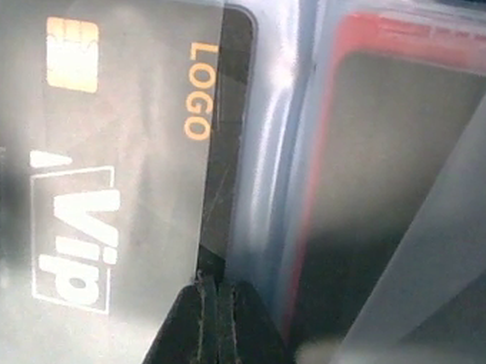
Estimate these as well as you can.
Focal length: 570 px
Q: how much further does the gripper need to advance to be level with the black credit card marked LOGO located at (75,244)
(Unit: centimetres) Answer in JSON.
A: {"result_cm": 1.1}
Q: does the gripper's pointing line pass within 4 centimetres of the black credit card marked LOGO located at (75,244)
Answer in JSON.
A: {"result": true}
